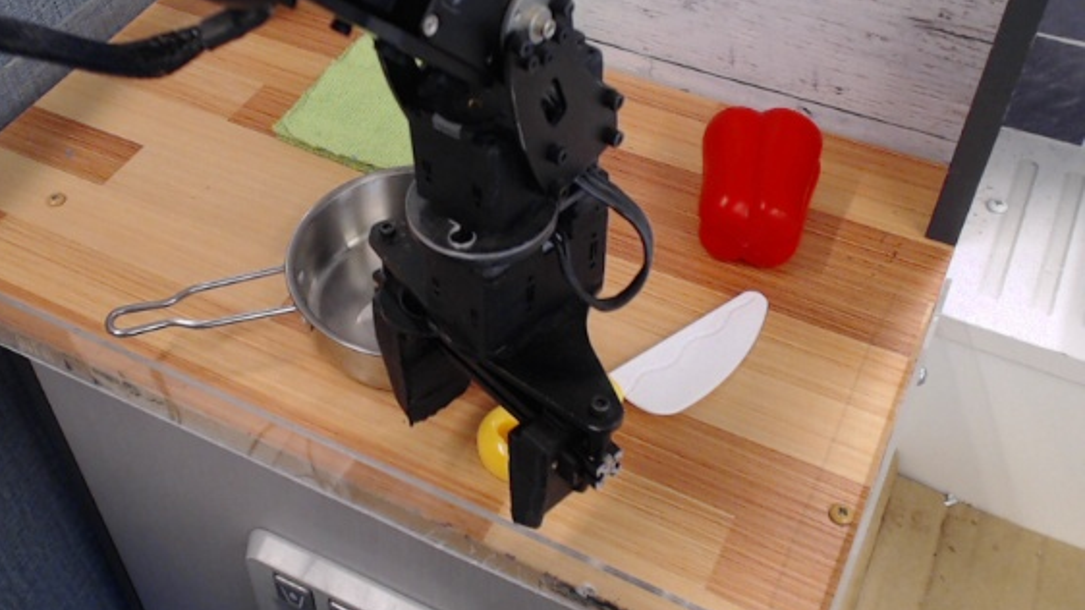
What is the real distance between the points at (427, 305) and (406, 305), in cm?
2.2
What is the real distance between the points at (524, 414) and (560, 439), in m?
0.02
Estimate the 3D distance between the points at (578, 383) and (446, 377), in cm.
8.3
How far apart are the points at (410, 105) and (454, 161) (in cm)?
1.7
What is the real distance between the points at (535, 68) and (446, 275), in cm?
8.0
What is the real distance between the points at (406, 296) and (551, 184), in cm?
9.2
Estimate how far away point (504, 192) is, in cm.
28.5
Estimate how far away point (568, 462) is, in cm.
33.0
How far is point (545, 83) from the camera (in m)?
0.26
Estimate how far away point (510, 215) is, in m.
0.29
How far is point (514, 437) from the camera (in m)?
0.33
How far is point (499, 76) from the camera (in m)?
0.29
